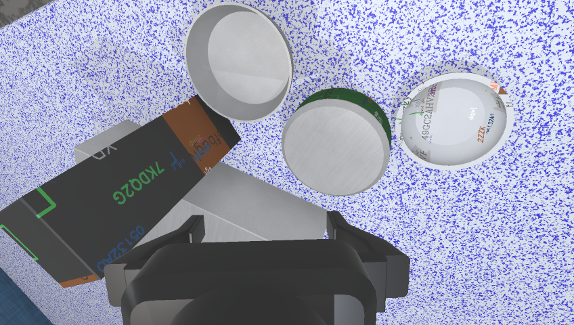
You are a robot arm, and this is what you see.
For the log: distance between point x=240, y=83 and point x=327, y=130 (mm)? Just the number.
89

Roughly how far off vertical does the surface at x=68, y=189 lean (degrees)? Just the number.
0

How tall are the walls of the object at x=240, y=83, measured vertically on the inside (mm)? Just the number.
22

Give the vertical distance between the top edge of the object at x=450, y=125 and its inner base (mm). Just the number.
14

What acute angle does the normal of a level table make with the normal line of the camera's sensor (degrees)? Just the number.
36

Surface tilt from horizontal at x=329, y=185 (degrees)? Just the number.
0

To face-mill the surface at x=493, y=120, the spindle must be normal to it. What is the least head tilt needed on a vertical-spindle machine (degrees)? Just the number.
44

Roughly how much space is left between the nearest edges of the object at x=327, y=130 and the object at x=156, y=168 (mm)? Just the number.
54

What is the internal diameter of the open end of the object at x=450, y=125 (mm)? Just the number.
66

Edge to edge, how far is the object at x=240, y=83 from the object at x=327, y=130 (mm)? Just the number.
11

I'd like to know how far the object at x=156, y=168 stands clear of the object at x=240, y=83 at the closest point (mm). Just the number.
9

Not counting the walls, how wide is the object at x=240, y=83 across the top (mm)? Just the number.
86

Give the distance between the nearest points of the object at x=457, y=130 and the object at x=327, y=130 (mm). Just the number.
4

